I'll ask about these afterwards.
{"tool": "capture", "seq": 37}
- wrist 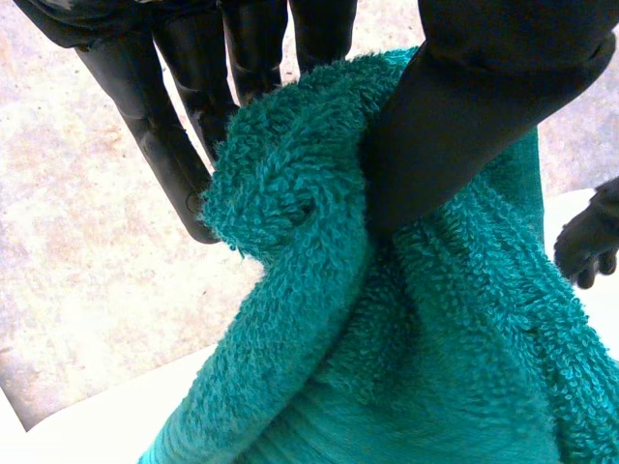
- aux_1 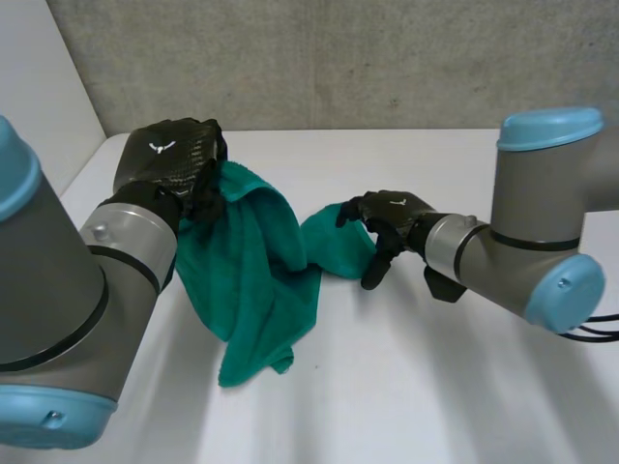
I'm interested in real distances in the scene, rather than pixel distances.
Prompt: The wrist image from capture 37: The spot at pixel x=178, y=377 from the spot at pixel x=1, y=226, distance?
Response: roughly 14.8 inches

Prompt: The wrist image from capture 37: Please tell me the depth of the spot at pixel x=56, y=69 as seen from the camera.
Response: roughly 23.6 inches

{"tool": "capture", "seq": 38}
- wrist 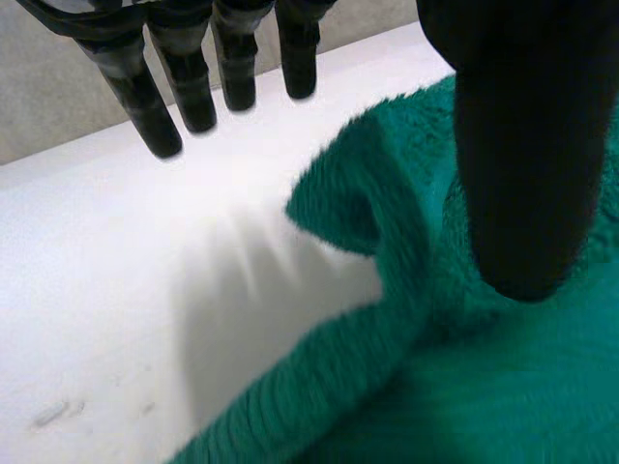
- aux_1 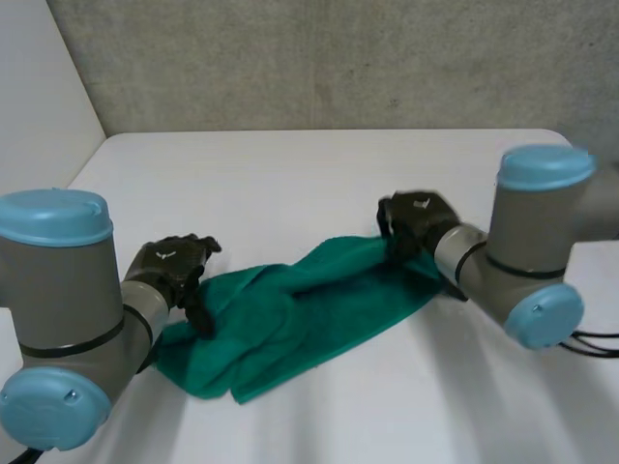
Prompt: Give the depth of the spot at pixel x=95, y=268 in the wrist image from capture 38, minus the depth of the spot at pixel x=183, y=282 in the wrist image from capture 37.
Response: -15.7 inches

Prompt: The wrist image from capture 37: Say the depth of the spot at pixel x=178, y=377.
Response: roughly 24.8 inches

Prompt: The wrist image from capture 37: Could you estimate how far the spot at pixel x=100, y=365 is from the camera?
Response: roughly 26.4 inches

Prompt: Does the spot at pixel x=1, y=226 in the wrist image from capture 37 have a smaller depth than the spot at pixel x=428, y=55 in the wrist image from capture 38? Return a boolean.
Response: false

